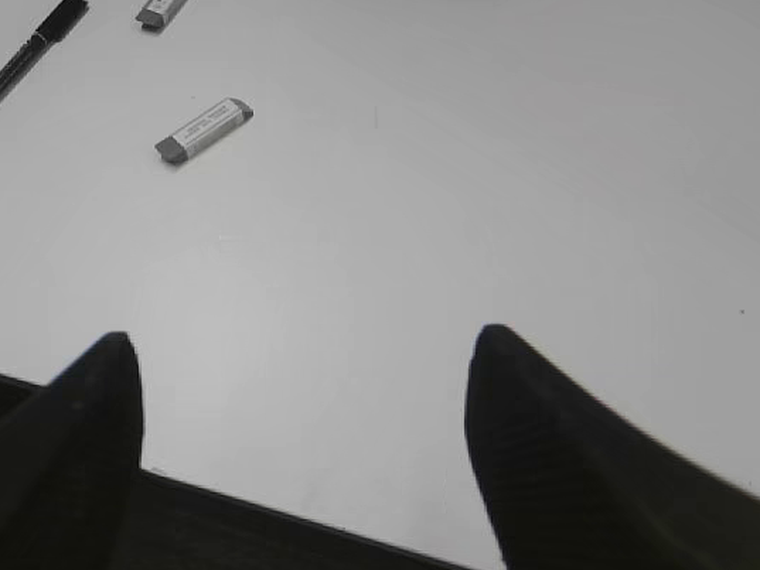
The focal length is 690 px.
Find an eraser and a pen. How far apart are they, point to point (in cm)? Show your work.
Eraser: at (224, 116), depth ≈ 42.1 cm
Pen: at (64, 16), depth ≈ 47.3 cm
Offset across the image ≈ 13.8 cm
Depth offset = 47.3 - 42.1 = 5.2 cm
Straight-line distance = √(offset across the image² + depth offset²) = √(13.8² + 5.2²) = 14.7 cm
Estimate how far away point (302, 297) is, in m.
0.367
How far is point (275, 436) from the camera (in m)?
0.330
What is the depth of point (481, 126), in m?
0.426
